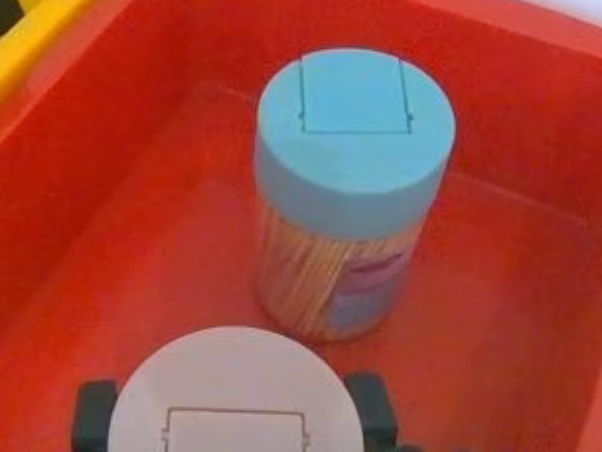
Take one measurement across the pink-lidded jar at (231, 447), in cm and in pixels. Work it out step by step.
Actual span ≈ 4.9 cm
Opposite edges: (107, 447), (364, 447)
Span in pixels = 364 - 107 = 257 px
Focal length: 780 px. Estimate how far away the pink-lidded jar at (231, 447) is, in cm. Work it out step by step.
Distance from the camera = focal length · actual span / span in pixels = 780 · 4.9 / 257 = 14.9 cm
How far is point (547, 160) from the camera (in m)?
0.260
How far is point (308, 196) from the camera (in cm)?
18.7
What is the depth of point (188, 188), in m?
0.285
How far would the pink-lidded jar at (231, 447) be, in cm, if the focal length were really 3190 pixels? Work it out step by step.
Distance from the camera = focal length · actual span / span in pixels = 3190 · 4.9 / 257 = 60.8 cm
